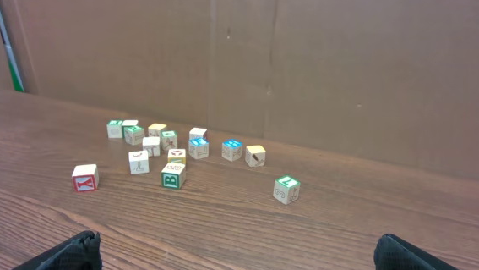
the wooden cube at (x=174, y=172) grip opening: 3.7 centimetres
nearest to cam (the teal-faced cube at (x=232, y=146)|the wooden cube at (x=174, y=172)): The wooden cube
distance between the wooden cube at (x=174, y=172) and the small cube at (x=86, y=172): 13.2 centimetres
